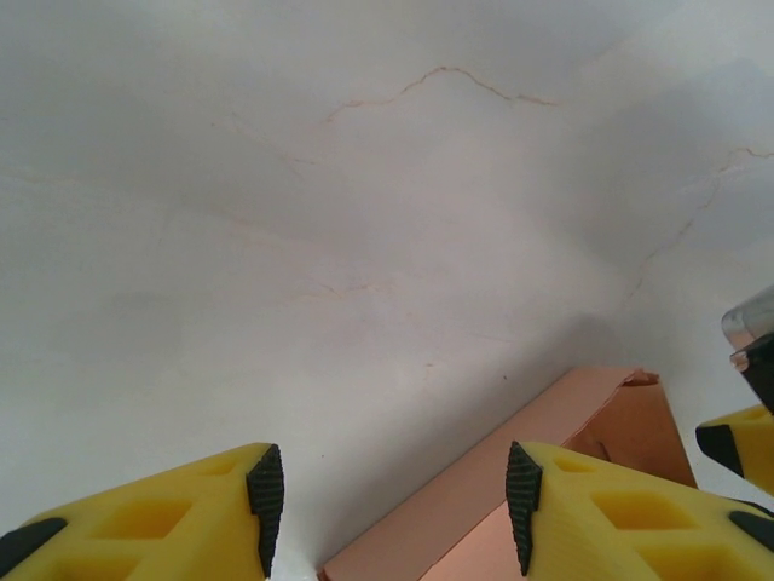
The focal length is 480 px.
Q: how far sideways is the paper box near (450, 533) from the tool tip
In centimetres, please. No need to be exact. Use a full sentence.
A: The left/right displacement of the paper box near (450, 533) relative to the tool tip is 2 centimetres right.
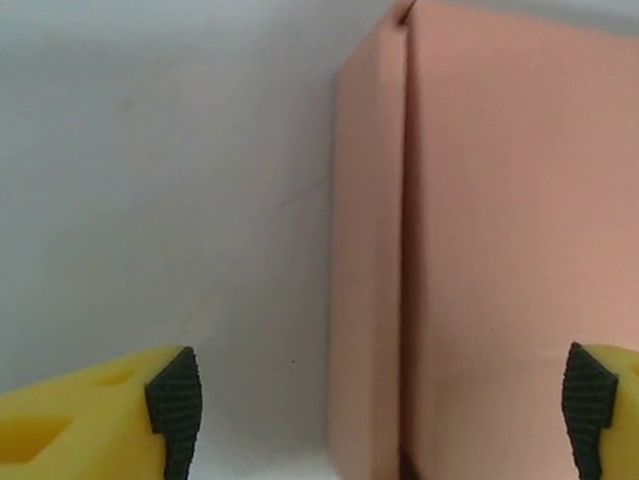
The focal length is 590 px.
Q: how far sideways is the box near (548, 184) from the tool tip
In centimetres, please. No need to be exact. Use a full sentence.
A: The left/right displacement of the box near (548, 184) relative to the tool tip is 4 centimetres right.
